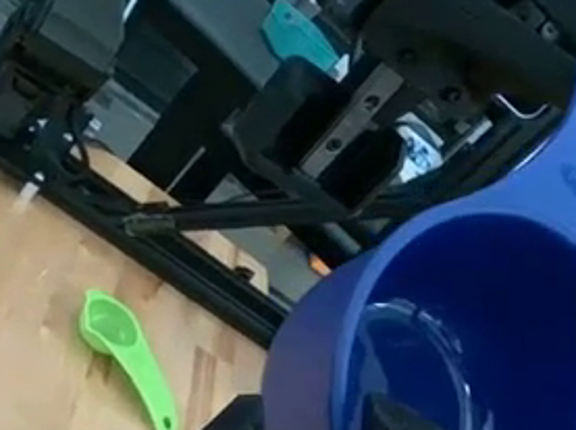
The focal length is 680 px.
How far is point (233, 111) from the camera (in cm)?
99.7
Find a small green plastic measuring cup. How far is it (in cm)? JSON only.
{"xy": [109, 325], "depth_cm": 54.8}
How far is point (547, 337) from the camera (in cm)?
15.6
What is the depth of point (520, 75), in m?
0.189
